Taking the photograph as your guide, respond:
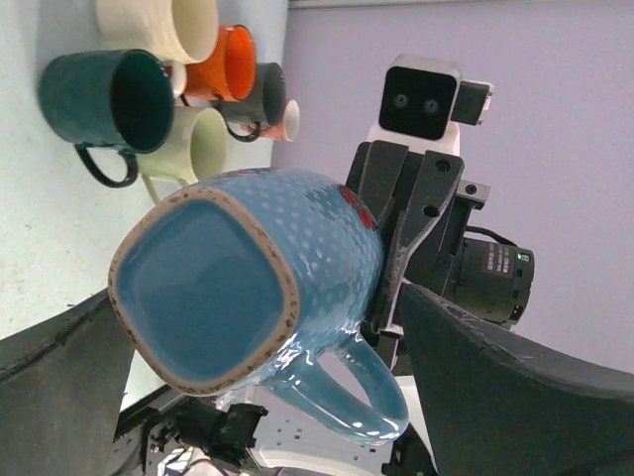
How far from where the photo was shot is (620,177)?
2.482 ft

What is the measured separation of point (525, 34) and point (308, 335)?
33.45 inches

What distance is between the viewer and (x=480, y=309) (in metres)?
0.292

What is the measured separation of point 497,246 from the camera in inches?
12.09

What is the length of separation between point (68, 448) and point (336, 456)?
0.515 metres

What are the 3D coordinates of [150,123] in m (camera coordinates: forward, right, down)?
(0.402, -0.163, -0.112)

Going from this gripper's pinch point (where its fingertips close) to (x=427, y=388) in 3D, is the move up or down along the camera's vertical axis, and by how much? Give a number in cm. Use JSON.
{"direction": "down", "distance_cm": 2.3}

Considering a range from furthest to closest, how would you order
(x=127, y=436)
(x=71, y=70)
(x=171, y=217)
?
(x=127, y=436)
(x=71, y=70)
(x=171, y=217)

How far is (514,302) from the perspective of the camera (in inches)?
11.51

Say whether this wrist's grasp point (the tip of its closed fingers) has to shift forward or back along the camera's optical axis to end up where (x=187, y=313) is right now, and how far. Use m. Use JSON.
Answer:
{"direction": "back", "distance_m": 0.042}

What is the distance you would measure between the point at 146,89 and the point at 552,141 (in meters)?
0.689

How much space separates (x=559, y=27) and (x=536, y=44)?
41mm

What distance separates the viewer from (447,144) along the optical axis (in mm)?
263

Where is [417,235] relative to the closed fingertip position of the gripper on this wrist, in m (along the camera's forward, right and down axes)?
(0.054, 0.061, -0.019)

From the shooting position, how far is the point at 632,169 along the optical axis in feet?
2.465

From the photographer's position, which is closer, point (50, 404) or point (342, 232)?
point (50, 404)

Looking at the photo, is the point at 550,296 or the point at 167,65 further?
the point at 550,296

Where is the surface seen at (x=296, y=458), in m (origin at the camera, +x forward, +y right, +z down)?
(0.554, -0.028, 0.289)

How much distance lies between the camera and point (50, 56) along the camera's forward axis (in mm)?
356

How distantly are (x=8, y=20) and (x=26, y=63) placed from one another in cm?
3.3

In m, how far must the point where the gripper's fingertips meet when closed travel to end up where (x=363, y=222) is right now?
0.040

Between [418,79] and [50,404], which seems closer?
[50,404]

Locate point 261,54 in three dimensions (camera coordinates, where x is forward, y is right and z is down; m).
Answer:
(0.761, -0.103, -0.332)

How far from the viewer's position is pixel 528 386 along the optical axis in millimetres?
69

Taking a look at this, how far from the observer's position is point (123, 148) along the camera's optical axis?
1.183ft

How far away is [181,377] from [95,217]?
388 millimetres

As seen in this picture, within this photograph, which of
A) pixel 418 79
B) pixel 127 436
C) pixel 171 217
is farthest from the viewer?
pixel 127 436
